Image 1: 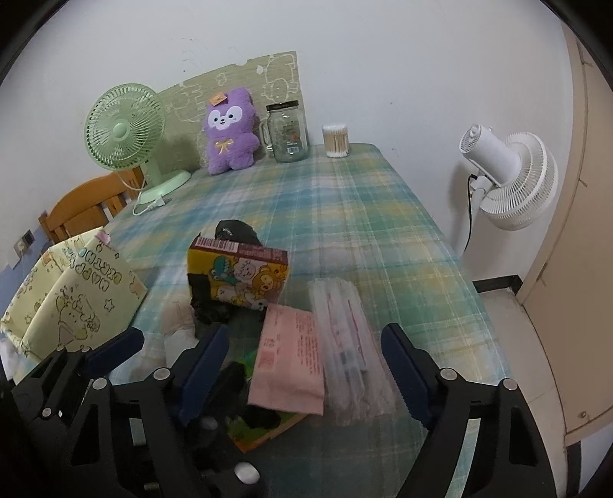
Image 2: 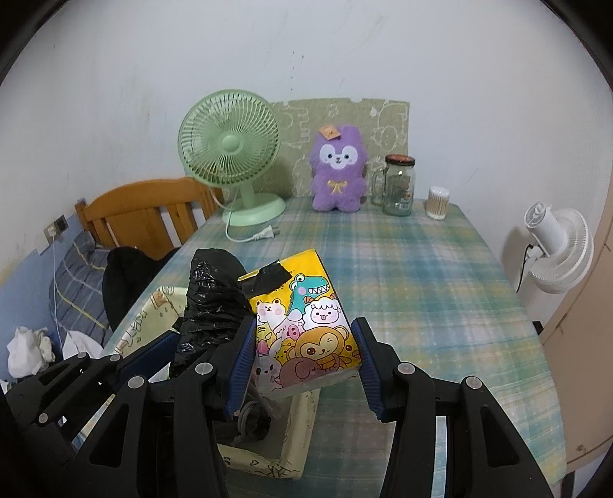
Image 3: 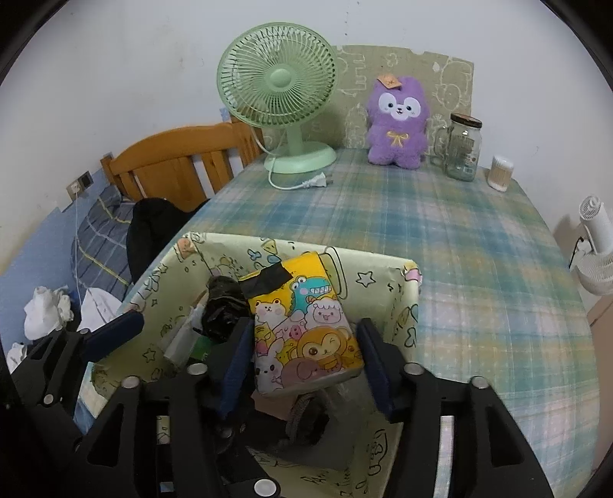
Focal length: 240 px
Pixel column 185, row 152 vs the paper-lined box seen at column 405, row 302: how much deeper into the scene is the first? 55.2cm.
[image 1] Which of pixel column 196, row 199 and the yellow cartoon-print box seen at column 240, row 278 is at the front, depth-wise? The yellow cartoon-print box seen at column 240, row 278.
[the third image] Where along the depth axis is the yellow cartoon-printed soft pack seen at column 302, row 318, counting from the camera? 11.2cm.
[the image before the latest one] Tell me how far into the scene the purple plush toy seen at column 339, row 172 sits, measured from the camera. 52.1cm.
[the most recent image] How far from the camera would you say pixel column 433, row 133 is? 45.5cm.
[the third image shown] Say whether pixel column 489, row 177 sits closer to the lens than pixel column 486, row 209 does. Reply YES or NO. NO.
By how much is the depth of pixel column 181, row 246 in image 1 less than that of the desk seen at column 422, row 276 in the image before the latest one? 6.2cm.
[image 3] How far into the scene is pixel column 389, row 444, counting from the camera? 7.4cm.
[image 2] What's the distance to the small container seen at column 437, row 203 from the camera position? 49.7cm.
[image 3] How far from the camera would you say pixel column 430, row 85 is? 37.2cm.
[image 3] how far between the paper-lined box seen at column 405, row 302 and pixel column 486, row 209 36.6cm.
